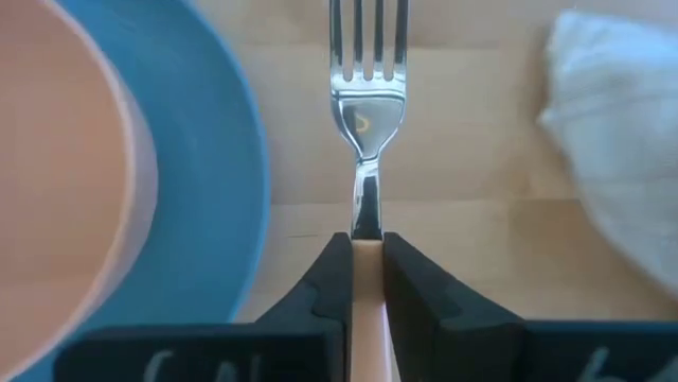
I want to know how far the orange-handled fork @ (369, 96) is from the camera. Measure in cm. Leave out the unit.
10.6
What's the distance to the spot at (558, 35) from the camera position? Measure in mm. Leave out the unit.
221
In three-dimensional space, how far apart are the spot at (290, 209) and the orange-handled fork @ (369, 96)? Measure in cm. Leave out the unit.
11.0
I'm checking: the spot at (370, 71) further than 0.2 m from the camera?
no
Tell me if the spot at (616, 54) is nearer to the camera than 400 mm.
yes
